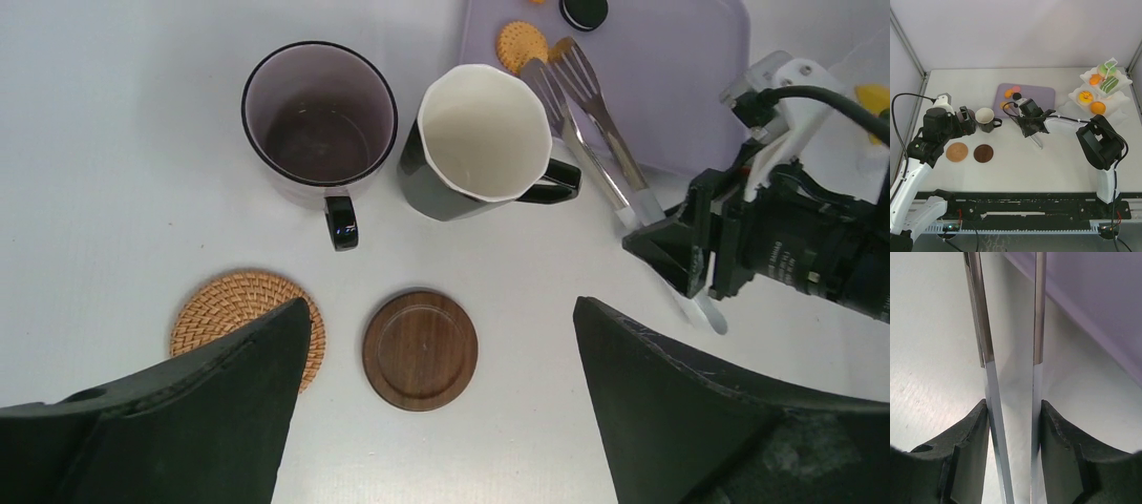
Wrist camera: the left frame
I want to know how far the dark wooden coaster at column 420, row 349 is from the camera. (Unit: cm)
34.3 centimeters.
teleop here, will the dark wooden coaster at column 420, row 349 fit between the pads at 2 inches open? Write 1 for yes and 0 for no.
0
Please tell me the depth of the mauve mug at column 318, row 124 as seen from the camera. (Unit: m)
0.339 meters.
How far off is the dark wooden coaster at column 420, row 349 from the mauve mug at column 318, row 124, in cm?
18.6 centimeters.
